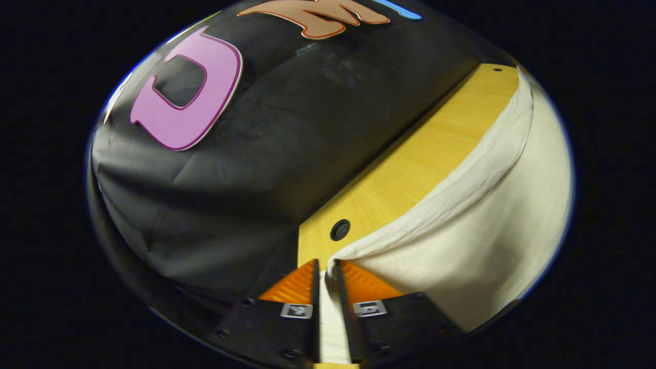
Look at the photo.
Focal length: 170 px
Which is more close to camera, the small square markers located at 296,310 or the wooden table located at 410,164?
small square markers
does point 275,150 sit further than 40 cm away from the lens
Nope
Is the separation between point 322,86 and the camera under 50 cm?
Yep
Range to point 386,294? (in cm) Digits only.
7.7
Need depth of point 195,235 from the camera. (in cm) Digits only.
28.4
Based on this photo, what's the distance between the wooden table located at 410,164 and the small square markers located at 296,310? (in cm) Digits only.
28.9
